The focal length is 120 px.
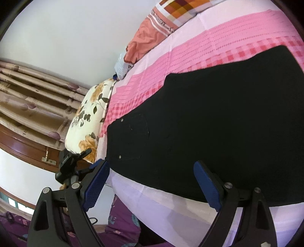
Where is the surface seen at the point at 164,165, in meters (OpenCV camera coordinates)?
(0.023, 0.065, 0.198)

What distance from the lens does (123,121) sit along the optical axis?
344mm

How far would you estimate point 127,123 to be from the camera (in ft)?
1.071

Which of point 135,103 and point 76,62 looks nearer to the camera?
point 135,103

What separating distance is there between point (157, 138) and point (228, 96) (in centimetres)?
15.3

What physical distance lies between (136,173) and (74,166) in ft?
0.756

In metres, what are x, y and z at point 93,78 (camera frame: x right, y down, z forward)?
(-0.562, -0.485, 0.970)

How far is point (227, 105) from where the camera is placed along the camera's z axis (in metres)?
0.131

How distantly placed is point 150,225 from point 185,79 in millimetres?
285

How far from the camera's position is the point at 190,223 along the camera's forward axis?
118 millimetres

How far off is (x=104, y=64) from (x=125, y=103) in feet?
1.846

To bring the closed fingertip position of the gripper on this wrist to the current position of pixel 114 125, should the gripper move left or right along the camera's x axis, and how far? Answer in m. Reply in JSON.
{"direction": "left", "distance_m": 0.125}

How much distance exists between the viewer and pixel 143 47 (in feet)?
1.577

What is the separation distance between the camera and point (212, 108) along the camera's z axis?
0.492 ft

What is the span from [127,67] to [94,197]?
2.236ft

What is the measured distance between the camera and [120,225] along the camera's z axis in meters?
0.218

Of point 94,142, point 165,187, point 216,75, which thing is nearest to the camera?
point 216,75

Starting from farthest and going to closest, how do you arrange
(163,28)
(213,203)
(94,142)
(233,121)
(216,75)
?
(94,142) → (163,28) → (216,75) → (233,121) → (213,203)

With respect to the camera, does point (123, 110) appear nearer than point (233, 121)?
No

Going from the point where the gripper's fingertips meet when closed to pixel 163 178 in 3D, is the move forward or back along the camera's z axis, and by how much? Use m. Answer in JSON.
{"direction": "forward", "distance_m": 0.062}

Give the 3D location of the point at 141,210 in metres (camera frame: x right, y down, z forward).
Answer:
(-0.020, 0.166, 0.197)

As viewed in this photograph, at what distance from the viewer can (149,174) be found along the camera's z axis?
221 millimetres

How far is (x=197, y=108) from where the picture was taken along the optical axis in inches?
6.77

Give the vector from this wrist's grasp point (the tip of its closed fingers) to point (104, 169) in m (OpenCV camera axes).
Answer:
(-0.045, 0.001, -0.032)

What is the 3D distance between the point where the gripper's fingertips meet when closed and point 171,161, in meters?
0.071

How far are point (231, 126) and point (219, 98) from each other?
0.045 metres
